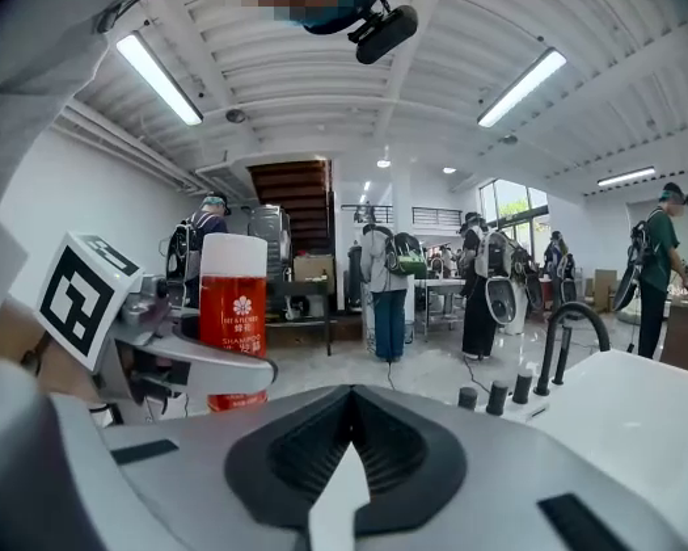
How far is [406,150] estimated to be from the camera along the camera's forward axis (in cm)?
266.8

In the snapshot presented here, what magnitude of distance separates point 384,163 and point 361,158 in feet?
1.311

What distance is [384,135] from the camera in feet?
7.922

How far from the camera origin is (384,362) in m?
1.953

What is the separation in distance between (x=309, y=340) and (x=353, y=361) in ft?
2.281

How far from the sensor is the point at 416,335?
8.584 ft

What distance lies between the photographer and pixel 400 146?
2643 millimetres

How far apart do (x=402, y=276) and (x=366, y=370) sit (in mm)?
1006

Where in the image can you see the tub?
(662, 433)

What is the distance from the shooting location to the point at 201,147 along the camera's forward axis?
208.3cm

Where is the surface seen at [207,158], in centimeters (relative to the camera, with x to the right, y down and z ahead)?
(-199.1, -172.4, 233.6)

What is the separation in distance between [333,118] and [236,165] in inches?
59.15

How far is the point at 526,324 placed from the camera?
7.449 feet

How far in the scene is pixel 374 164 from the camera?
2875mm

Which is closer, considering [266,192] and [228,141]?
[228,141]

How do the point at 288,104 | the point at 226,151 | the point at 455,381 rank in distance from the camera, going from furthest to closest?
the point at 226,151
the point at 288,104
the point at 455,381

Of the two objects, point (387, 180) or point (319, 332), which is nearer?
point (319, 332)

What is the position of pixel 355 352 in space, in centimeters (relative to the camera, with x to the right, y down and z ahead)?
(14.0, 92.7, 227.1)

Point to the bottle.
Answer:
[232, 320]
